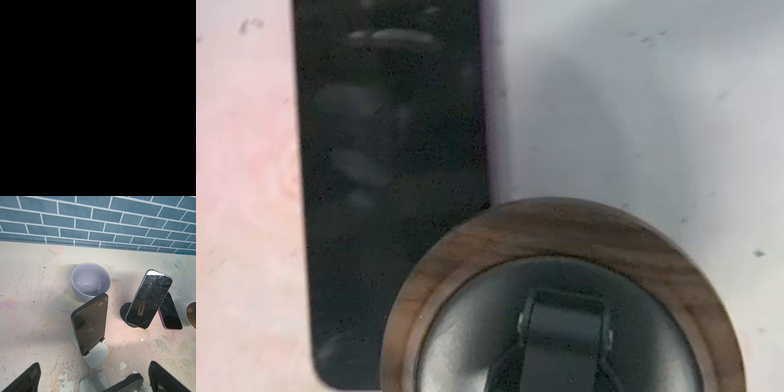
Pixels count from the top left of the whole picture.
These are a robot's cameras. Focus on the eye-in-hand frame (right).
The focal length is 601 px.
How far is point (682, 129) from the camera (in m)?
0.21
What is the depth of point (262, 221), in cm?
23.0
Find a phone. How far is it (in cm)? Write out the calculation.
Position in the image: (397, 159)
Edges: (301, 166), (492, 159)
Apparent span = sqrt((492 - 301)^2 + (166 - 159)^2) = 191 px
True span ≈ 7.0 cm
Distance from the camera = focal length * true span / apparent span = 601 * 7.0 / 191 = 22.0 cm
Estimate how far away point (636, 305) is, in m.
0.13
